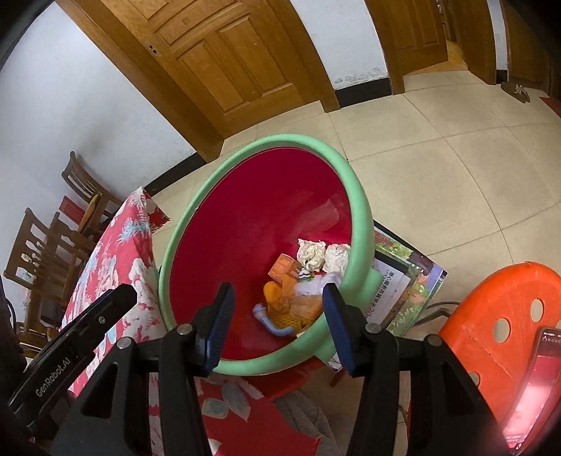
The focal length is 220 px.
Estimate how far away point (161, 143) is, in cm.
126.8
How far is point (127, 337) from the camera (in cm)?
6.3
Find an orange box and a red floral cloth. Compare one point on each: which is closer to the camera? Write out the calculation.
Orange box: pixel (285, 265), depth ~ 38.7 cm
Red floral cloth: pixel (248, 414), depth ~ 14.7 cm
Compare the depths: 14.7 < 38.7
Closer to the camera: red floral cloth
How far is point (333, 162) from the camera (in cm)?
16.7
